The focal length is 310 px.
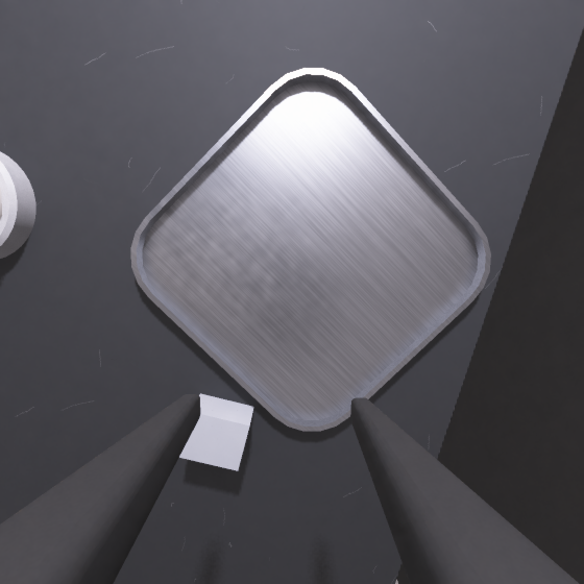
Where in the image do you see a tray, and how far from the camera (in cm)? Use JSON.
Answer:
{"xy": [311, 251], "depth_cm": 24.6}

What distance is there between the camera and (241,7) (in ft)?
0.756

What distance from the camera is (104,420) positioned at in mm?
261

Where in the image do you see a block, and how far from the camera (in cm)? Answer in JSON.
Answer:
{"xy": [219, 433], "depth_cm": 23.1}

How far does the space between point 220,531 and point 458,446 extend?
700 millimetres

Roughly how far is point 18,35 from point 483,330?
93.2 centimetres

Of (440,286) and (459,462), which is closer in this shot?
(440,286)

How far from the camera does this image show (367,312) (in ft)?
0.827

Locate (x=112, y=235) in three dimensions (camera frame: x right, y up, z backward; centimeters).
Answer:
(-14.4, 4.5, -24.5)

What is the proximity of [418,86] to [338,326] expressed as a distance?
0.652 feet

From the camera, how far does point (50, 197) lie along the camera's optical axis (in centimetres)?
24.2

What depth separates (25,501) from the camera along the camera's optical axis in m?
0.266

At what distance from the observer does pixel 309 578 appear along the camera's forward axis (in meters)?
0.279

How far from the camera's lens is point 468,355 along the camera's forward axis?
26.0 cm

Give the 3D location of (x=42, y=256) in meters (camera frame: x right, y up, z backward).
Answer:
(-0.200, 0.029, -0.246)

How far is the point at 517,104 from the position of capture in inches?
9.48

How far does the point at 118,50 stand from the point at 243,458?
34.0 cm

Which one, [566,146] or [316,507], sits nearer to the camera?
[316,507]
